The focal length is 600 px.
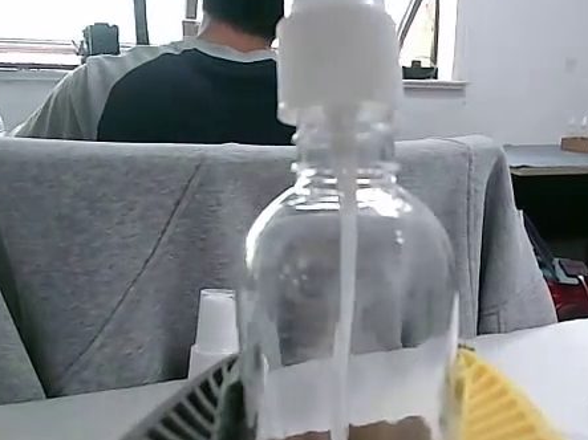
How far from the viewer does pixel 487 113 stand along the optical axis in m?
2.879

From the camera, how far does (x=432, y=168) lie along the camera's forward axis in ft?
1.619

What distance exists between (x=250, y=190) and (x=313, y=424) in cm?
36.7

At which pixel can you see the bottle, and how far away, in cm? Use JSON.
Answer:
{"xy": [347, 252], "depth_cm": 9.9}

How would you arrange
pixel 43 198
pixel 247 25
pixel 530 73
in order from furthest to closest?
1. pixel 530 73
2. pixel 247 25
3. pixel 43 198

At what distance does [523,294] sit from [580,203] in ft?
5.911

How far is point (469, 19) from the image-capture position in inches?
110.13

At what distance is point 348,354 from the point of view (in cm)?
10.0

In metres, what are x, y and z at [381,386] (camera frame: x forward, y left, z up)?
(0.101, -0.015, -0.028)

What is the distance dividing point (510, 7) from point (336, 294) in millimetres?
3064

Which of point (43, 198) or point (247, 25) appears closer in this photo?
point (43, 198)

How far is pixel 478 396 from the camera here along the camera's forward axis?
0.110m

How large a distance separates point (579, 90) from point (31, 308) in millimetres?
3019

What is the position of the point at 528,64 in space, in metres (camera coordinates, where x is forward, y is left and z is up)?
(2.871, -1.137, 0.754)

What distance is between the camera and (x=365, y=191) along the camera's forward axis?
0.104m

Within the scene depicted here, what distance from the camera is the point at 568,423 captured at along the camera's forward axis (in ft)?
1.356

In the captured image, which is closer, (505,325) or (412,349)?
(412,349)

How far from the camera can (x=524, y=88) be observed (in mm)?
2886
